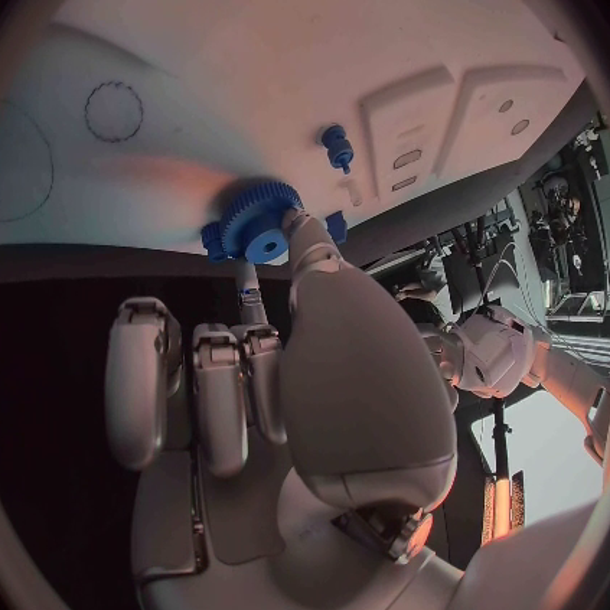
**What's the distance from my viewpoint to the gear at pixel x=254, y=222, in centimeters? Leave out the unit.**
12.3

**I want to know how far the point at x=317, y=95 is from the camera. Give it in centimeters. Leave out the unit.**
7.0

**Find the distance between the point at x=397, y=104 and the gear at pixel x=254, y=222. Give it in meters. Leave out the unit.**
0.103

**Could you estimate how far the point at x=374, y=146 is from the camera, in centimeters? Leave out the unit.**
10.2

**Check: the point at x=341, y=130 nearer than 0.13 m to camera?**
Yes

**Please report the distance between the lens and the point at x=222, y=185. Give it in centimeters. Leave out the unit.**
10.4

